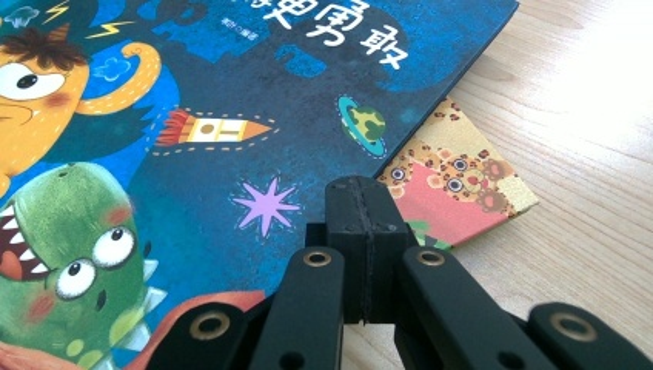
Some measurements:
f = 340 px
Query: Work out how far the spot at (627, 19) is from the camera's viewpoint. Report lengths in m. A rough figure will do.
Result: Roughly 0.18 m.
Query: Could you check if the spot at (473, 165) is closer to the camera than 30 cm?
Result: Yes.
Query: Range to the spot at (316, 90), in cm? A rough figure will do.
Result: Roughly 13 cm.
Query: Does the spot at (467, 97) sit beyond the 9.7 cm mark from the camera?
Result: Yes.
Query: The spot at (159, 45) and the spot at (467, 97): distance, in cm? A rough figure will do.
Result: Roughly 15 cm.
